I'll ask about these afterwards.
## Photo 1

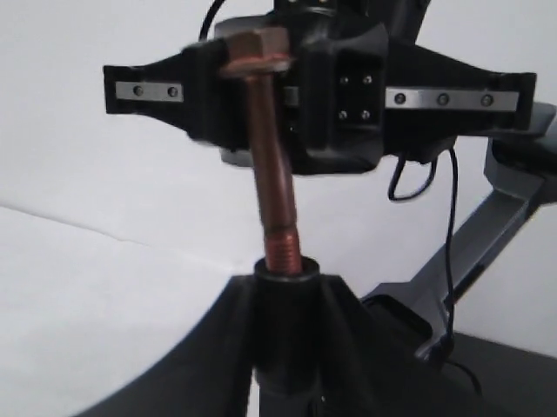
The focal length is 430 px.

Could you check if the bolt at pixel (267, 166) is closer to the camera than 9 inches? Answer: yep
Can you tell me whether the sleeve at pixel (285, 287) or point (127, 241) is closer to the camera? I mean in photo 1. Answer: the sleeve at pixel (285, 287)
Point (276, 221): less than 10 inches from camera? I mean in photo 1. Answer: yep
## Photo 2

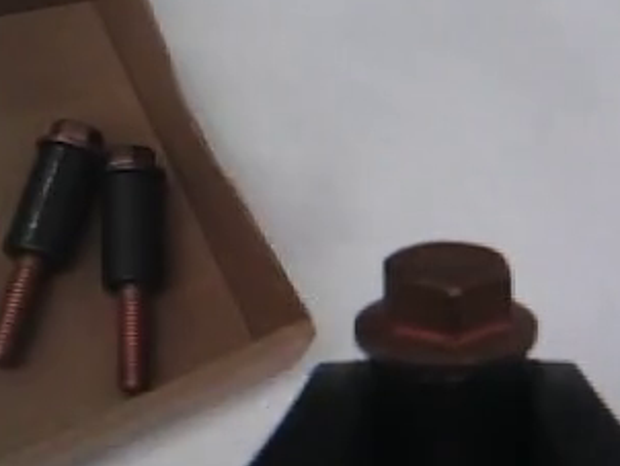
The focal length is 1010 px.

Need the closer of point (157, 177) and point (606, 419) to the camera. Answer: point (606, 419)
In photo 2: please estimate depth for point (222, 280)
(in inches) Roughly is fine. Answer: about 13 inches
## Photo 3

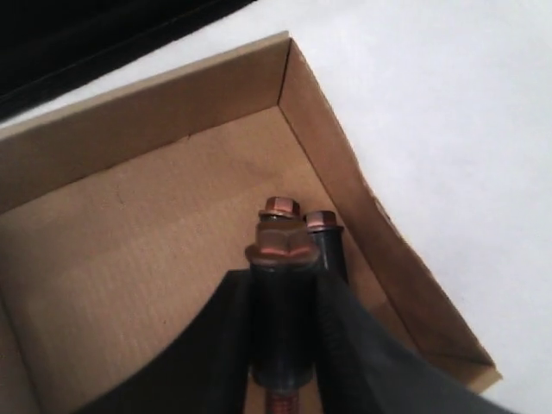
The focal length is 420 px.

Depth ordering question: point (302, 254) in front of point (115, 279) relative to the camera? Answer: yep
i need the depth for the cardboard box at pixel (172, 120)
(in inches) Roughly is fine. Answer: about 7 inches
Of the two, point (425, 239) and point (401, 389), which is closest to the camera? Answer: point (401, 389)
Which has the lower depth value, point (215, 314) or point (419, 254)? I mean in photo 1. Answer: point (215, 314)
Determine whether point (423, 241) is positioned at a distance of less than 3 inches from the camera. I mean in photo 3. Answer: nope
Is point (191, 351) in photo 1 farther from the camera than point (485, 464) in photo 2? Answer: nope
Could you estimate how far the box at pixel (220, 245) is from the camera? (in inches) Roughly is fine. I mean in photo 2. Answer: about 12 inches
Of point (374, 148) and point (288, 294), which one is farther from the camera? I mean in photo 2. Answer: point (374, 148)
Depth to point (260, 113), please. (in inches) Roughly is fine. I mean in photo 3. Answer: about 9 inches
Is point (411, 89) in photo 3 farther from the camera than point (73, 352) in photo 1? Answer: nope
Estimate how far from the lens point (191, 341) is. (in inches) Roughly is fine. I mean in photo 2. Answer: about 12 inches
